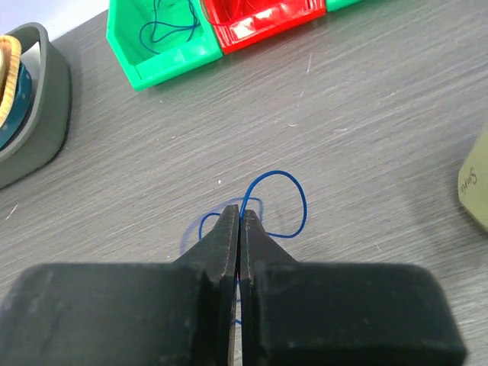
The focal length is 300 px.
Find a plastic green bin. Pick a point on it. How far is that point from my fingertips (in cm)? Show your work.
Where the fingertips would meet: at (239, 218), depth ≈ 14.9 cm
Plastic green bin: at (146, 69), depth ≈ 35.5 cm
Forward = object depth − fingertip depth = 35.5 − 14.9 = 20.6 cm
Right of the fingertips ≈ -11.5 cm
Down from the fingertips ≈ -15.4 cm
Straight-line distance = √(forward² + right² + down²) = √(20.6² + (-11.5)² + (-15.4)²) = 28.2 cm
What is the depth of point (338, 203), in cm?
26.1
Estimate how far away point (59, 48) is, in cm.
52.2
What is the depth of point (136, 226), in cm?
32.4
